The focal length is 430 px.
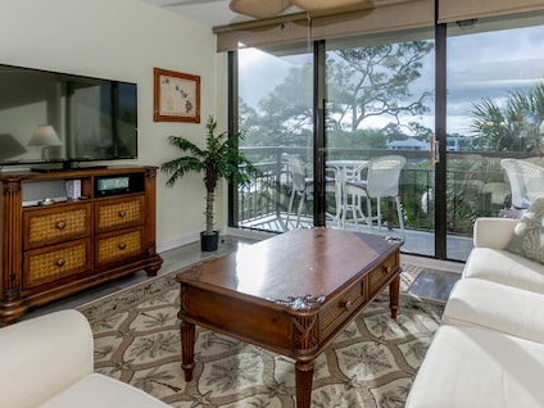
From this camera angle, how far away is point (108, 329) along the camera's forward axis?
8.68 feet

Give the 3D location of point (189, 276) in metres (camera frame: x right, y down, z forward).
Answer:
(-0.38, 0.34, 2.02)

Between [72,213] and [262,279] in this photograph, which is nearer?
[262,279]

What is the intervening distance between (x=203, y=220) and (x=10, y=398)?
3.99 meters

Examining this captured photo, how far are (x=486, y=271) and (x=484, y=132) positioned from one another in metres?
1.85

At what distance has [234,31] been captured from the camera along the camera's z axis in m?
4.83

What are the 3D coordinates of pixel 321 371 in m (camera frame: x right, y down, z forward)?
(0.25, 0.83, 2.10)

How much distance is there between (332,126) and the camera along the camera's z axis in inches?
175

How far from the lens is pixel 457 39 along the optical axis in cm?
364

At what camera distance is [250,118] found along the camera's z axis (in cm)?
503

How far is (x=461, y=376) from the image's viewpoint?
1213 millimetres

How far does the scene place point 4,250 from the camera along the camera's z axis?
280 centimetres

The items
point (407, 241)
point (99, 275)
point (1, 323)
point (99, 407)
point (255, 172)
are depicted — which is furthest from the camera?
point (255, 172)

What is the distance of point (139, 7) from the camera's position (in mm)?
4139

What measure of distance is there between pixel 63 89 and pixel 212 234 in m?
1.96

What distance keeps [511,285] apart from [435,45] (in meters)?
2.48

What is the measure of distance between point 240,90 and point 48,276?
2.98 metres

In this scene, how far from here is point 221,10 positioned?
172 inches

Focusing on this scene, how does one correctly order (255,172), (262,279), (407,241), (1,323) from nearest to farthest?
1. (262,279)
2. (1,323)
3. (407,241)
4. (255,172)

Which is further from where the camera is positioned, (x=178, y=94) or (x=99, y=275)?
(x=178, y=94)

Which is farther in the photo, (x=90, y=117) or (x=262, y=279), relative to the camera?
(x=90, y=117)

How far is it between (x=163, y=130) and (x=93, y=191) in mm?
1410

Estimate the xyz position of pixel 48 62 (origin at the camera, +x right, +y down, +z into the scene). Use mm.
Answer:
(-1749, -1112, 3455)
